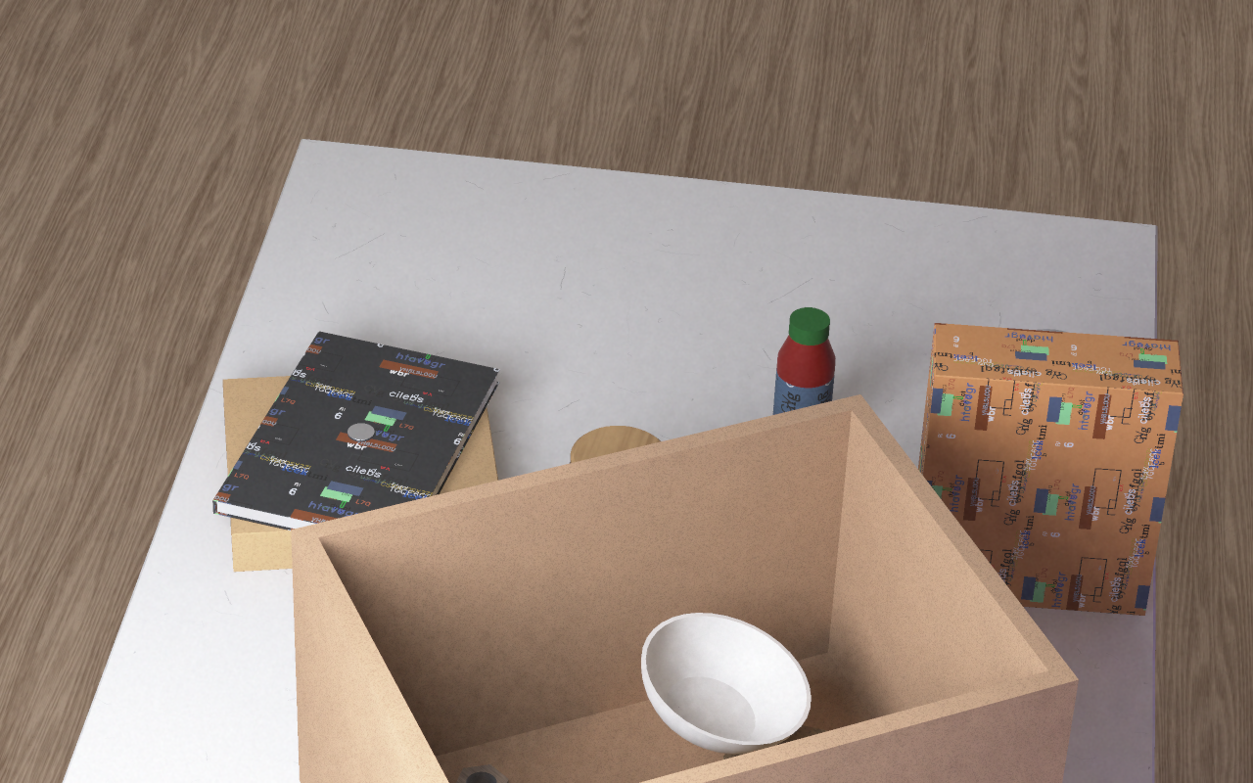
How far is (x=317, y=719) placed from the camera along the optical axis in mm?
2171

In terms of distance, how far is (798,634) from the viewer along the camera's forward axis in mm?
2353

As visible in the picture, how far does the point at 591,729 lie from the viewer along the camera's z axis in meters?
2.31

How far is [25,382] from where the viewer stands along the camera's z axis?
11.851 ft

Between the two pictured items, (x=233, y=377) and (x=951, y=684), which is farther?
(x=233, y=377)

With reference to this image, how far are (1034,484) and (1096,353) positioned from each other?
0.10 m

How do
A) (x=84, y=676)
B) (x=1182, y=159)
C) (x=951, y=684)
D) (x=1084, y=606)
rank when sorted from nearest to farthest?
(x=951, y=684) → (x=1084, y=606) → (x=84, y=676) → (x=1182, y=159)

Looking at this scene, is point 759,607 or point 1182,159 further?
point 1182,159

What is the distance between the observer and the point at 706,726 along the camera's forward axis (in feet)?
7.24

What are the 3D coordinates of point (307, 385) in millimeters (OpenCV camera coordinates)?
(-238, -5, 2522)

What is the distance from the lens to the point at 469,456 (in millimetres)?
2483

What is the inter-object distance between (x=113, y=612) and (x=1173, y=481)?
1.11 m

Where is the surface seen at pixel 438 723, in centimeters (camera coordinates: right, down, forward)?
(-12.6, 22.3, 226.2)

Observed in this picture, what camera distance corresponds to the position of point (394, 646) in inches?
86.75

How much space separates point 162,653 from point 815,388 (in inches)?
20.59

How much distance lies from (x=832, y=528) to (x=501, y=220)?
23.21 inches

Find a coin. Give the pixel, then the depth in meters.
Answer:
[360, 432], 2.477 meters

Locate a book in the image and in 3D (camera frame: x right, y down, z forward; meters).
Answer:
[342, 471], at (-0.206, 0.058, 2.443)

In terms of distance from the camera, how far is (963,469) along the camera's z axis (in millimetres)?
2353
